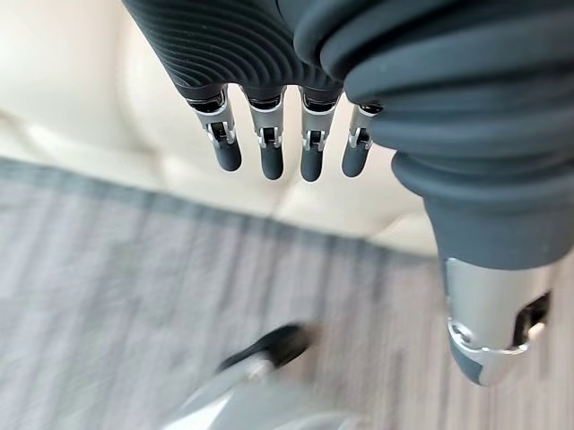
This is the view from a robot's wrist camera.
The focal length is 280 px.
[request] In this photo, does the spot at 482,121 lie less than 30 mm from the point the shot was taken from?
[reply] no
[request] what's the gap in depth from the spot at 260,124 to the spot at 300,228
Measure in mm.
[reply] 514 mm
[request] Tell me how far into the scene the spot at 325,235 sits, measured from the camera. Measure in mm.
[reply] 665 mm
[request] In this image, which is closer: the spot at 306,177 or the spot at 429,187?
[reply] the spot at 429,187
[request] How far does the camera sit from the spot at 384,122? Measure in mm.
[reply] 56 mm
